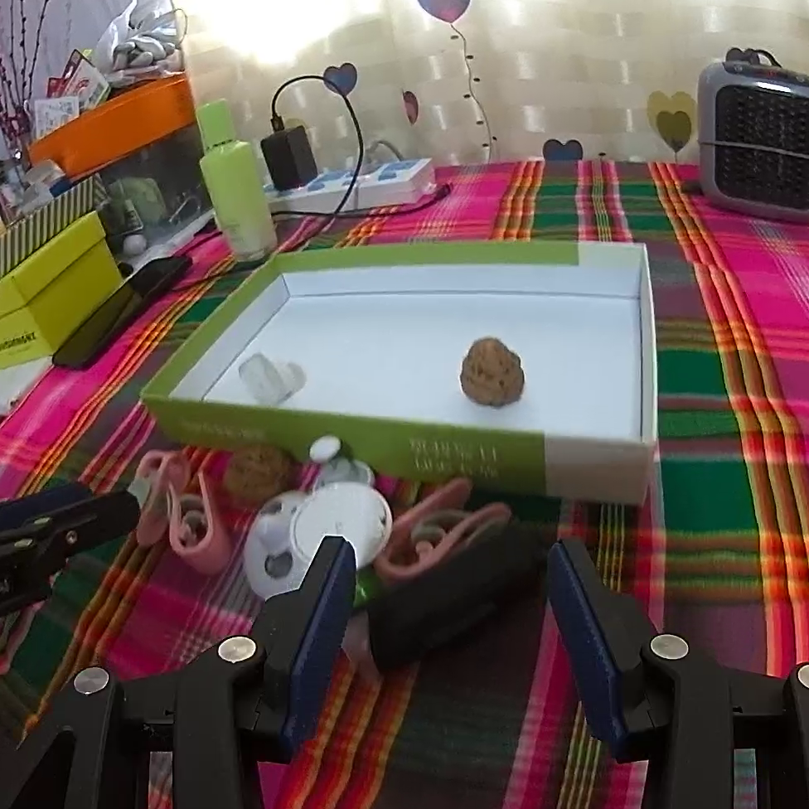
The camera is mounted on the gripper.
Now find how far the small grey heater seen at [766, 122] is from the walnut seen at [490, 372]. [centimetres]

~32.1 centimetres

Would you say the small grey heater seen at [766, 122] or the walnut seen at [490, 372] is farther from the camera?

The small grey heater

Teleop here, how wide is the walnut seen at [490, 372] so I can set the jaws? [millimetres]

~27 millimetres

